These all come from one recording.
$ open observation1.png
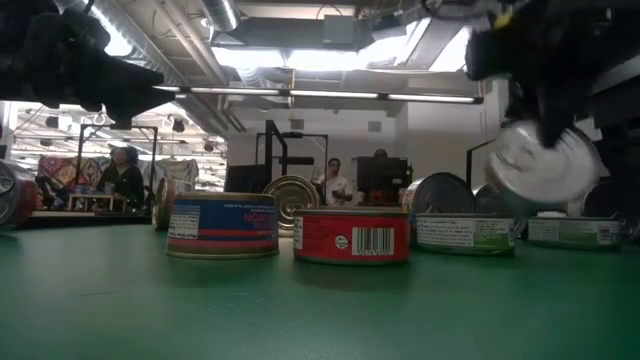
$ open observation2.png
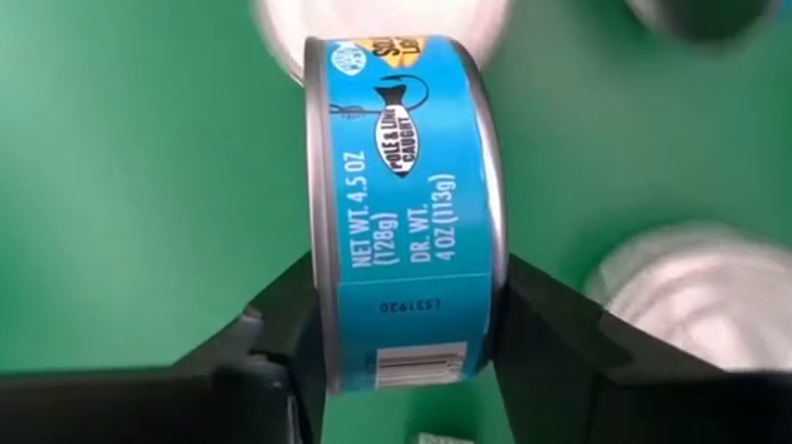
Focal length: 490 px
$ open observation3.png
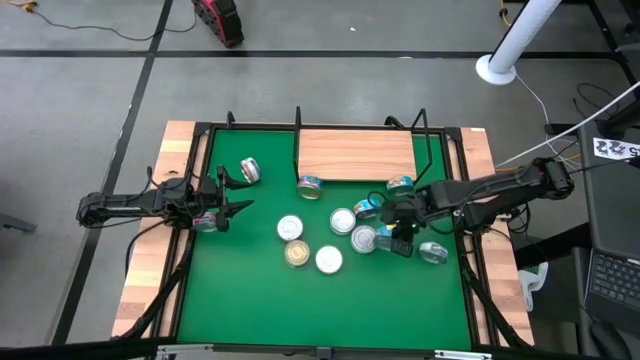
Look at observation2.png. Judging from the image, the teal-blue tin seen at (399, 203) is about 7.2cm long.
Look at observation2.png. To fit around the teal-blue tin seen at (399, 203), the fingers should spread 3.4cm.
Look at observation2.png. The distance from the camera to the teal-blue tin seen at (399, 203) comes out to 8.5cm.
